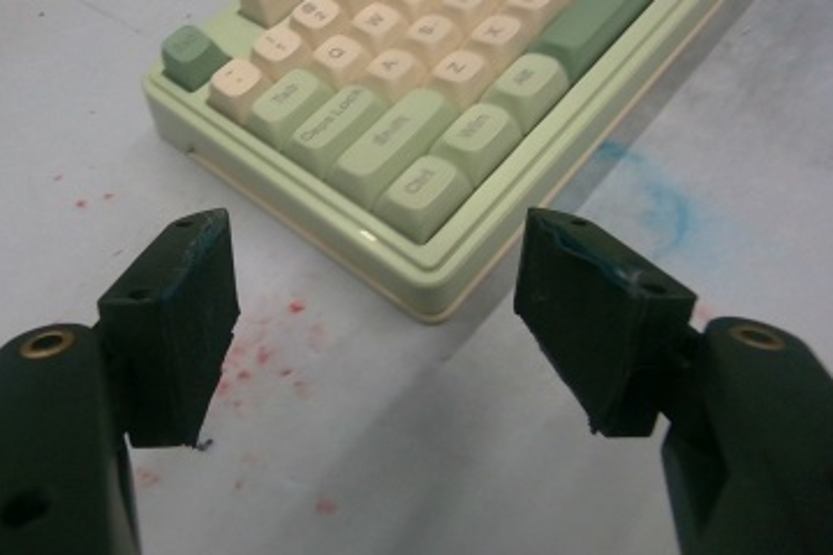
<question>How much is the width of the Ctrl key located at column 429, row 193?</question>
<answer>1.6 cm</answer>
